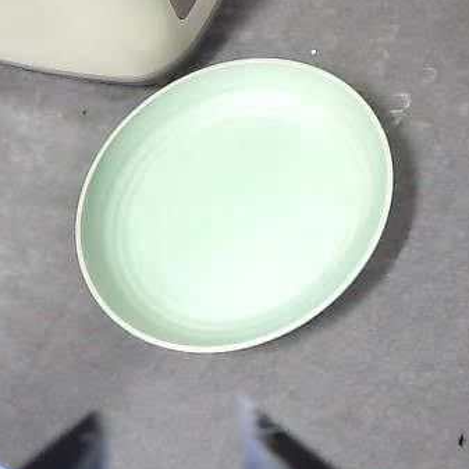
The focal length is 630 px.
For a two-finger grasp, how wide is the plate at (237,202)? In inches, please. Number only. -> 7.7
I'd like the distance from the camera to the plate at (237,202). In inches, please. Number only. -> 15.5
